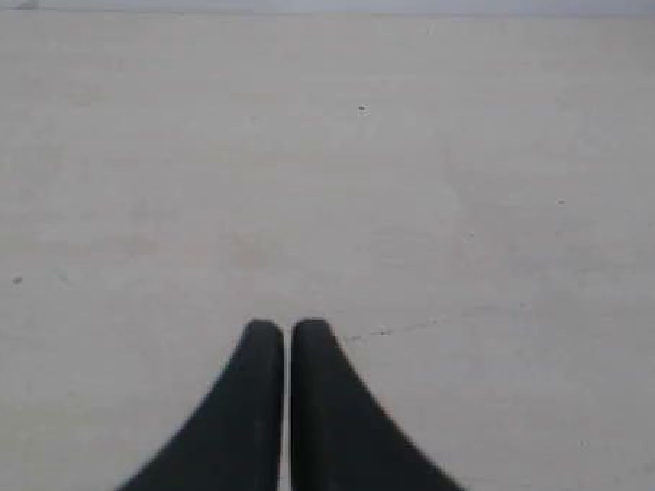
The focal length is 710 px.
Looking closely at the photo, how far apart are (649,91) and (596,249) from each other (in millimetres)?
220

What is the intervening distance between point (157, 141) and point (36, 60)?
16.5 centimetres

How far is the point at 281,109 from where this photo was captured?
0.520 meters

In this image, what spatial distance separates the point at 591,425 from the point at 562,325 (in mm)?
58

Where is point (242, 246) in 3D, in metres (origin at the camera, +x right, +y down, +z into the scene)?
(-0.048, 0.001, 0.400)

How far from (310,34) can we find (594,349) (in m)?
0.386

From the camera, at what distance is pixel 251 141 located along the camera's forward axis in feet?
1.591

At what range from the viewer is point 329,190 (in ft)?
1.463

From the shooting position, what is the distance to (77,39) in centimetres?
59.3

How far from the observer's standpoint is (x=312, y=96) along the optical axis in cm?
53.7

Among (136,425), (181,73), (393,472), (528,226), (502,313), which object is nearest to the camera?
(393,472)

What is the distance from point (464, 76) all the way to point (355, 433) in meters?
0.527

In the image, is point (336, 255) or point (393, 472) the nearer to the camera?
point (393, 472)

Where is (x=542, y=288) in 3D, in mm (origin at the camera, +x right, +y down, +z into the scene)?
(114, 22, 389)

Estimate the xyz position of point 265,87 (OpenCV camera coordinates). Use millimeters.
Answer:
(-48, -122, 544)

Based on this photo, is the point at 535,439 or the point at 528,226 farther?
the point at 528,226

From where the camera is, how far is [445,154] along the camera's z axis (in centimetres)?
48.5

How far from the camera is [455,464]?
1.005 ft

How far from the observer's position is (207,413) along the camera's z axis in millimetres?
87

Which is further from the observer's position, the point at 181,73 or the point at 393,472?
the point at 181,73

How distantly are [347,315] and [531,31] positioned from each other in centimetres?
40.7

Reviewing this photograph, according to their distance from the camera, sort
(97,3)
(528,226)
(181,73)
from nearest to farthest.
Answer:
(528,226)
(181,73)
(97,3)

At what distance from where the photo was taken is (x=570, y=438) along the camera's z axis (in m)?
0.320
